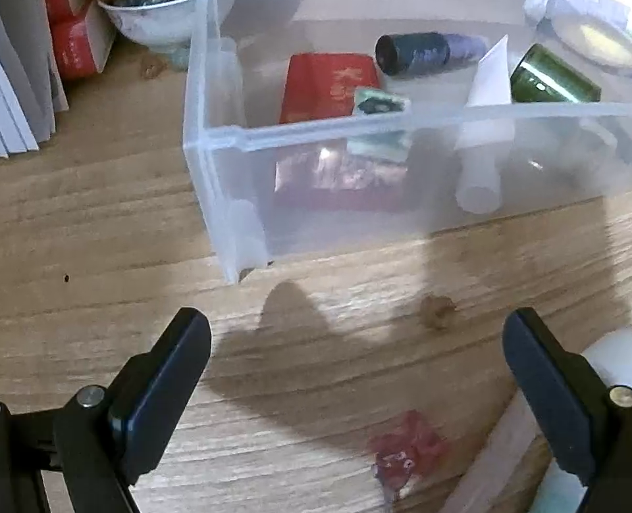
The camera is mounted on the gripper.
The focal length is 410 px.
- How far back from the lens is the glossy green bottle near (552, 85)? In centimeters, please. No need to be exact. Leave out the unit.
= 19
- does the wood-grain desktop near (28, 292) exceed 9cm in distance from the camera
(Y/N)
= Y
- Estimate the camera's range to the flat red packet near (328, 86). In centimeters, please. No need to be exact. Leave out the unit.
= 21
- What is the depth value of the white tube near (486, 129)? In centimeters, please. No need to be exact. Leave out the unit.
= 12
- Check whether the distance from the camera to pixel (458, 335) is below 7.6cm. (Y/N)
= N
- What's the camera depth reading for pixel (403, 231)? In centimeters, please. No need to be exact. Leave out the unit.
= 17
